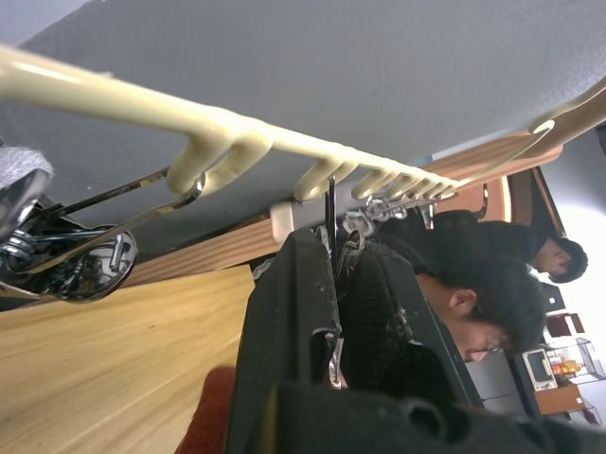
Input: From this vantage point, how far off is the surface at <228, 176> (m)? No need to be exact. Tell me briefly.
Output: The surface at <228, 176> sits 0.10 metres from the camera.
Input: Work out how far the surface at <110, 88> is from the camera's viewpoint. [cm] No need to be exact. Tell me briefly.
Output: The surface at <110, 88> lies at roughly 6 centimetres from the camera.
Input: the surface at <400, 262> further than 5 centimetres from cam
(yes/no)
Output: Yes
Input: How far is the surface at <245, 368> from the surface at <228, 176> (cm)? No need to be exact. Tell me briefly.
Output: The distance of the surface at <245, 368> from the surface at <228, 176> is about 5 centimetres.
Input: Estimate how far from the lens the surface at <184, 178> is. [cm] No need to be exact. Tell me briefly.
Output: The distance between the lens and the surface at <184, 178> is 9 centimetres.
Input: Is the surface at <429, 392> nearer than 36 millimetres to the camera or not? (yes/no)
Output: No
